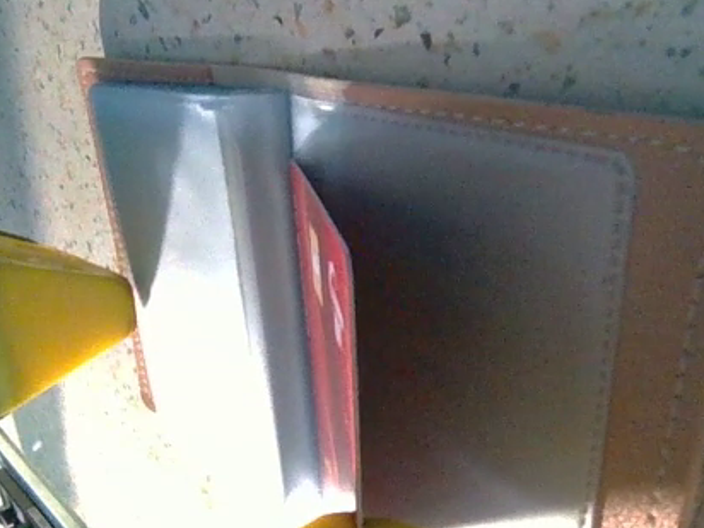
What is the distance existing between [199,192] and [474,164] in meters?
0.061

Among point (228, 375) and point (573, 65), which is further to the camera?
point (228, 375)

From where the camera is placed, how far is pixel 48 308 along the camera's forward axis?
14.8 cm

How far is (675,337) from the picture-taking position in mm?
76

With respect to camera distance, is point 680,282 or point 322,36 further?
point 322,36

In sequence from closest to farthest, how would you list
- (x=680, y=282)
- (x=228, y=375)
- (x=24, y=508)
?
(x=680, y=282), (x=228, y=375), (x=24, y=508)

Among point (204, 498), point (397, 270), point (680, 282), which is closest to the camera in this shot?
point (680, 282)

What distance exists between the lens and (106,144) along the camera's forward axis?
15.6 centimetres

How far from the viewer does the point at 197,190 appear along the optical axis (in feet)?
0.428

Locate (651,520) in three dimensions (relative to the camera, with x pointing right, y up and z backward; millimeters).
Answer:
(40, -34, -86)

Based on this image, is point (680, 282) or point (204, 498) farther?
point (204, 498)

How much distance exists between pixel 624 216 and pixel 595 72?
0.018 meters

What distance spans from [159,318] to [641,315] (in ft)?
0.392

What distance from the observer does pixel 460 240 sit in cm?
9.5

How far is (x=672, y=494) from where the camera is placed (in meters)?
0.082

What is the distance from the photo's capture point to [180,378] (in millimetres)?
169

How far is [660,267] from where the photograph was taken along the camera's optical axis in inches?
2.94

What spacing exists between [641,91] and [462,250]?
0.102 ft

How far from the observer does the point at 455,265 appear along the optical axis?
97mm

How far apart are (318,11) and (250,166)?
0.028m

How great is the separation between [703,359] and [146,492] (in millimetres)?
243

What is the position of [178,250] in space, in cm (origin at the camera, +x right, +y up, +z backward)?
(-3.7, 0.3, -14.4)

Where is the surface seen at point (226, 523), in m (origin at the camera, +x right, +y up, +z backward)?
(-0.041, -0.084, -0.211)
